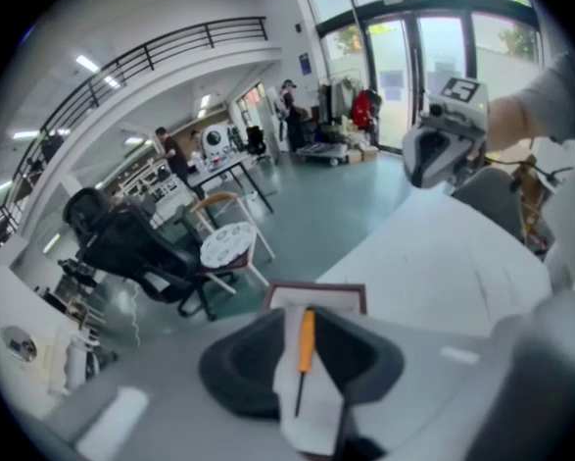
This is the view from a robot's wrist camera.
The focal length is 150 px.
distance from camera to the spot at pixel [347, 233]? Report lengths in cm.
about 128.6 centimeters
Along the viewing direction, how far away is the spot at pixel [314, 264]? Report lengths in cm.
about 116.0 centimeters
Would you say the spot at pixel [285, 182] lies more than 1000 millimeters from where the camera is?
yes
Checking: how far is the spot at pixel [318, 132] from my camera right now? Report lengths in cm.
about 268.5 centimeters
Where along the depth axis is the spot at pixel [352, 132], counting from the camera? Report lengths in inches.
about 88.7 inches
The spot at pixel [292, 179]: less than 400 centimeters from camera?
yes
